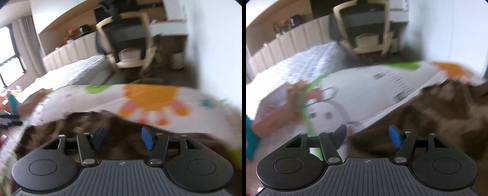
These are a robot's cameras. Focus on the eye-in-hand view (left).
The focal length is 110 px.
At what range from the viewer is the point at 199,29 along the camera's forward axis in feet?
2.049

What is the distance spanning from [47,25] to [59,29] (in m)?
0.442

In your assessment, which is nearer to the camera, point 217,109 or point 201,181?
point 201,181

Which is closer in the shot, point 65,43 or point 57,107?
point 57,107

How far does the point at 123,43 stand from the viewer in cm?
95.0

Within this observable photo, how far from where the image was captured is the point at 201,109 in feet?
0.762

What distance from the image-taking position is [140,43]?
0.894 m

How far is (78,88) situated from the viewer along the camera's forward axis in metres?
0.474

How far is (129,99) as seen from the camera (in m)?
0.326

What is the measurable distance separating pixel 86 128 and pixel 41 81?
145.4cm

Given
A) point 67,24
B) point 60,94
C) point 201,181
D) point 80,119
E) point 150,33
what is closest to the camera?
point 201,181

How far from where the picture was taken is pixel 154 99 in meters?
0.301

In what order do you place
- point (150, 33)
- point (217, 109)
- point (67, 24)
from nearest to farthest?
point (217, 109)
point (150, 33)
point (67, 24)

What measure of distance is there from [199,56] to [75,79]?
1109 millimetres

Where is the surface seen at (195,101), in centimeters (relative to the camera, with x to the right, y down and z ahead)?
(19.4, -0.4, 25.9)

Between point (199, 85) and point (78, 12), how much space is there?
207.0 cm

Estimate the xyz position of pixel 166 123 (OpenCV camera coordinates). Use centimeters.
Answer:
(9.6, 4.5, 23.3)

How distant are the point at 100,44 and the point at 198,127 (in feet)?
3.459

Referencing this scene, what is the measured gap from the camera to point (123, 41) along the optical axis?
0.932 meters

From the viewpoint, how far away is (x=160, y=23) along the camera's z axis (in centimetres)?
99.3

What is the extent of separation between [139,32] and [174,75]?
92.8cm

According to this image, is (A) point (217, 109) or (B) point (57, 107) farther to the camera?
(B) point (57, 107)

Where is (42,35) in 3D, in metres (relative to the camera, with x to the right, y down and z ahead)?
(-1.570, -1.326, 1.510)
